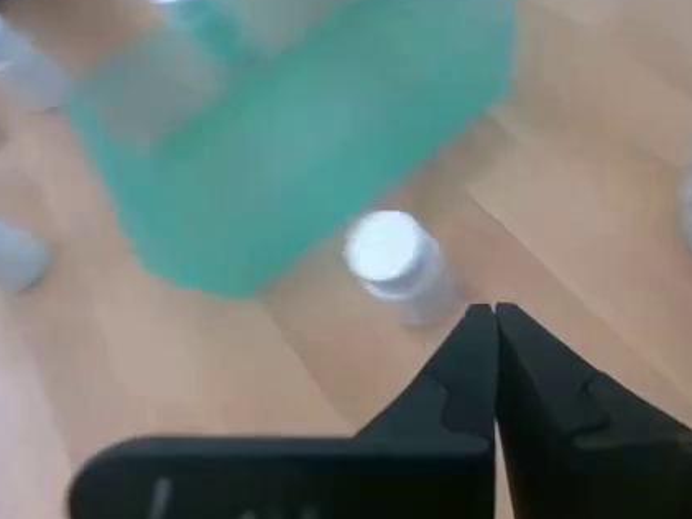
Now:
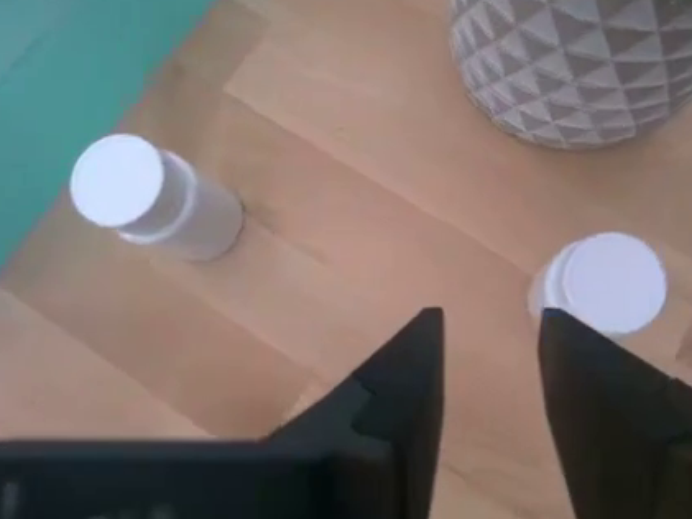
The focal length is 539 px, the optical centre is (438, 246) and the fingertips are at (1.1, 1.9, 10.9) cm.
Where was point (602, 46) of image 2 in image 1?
out of view
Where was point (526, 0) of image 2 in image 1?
out of view
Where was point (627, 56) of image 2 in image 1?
out of view
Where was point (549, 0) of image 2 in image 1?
out of view
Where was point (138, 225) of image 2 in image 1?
[384, 284]
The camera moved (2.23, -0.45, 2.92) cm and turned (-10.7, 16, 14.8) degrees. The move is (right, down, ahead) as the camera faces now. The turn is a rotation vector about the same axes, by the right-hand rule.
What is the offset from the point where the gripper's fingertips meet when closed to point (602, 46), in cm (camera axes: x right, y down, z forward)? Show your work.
Match in image 1: out of view, so can't triangulate
Depth ≈ 17.5 cm
Right of the camera = (x - centre x) * depth / focal length = (602 - 438) * 17.5 / 539 = 5.3 cm
Down from the camera = (y - centre y) * depth / focal length = (46 - 246) * 17.5 / 539 = -6.5 cm
From the fingertips = (right, down, depth) - fingertips = (5.3, -6.5, 17.5) - (1.1, 1.9, 10.9) = (4.2, -8.4, 6.6) cm
Is that point where the fingertips would close? no
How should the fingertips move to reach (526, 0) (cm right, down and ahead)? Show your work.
Match in image 1: out of view, so can't triangulate
Depth ≈ 17.0 cm
Right of the camera = (x - centre x) * depth / focal length = (526 - 438) * 17.0 / 539 = 2.8 cm
Down from the camera = (y - centre y) * depth / focal length = (0 - 246) * 17.0 / 539 = -7.8 cm
From the fingertips = (right, down, depth) - fingertips = (2.8, -7.8, 17.0) - (1.1, 1.9, 10.9) = (1.7, -9.7, 6.1) cm
Is that point where the fingertips would close? no
